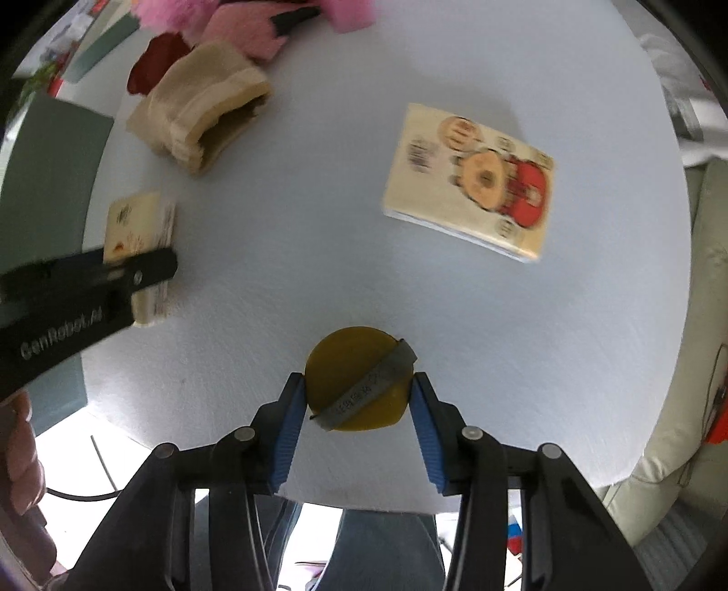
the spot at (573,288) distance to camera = 13.5 cm.
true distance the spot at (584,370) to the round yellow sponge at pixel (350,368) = 16.5 cm.
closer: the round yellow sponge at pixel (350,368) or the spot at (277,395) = The round yellow sponge at pixel (350,368).
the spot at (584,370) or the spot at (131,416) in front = The spot at (584,370).
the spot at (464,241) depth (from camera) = 13.5 cm.
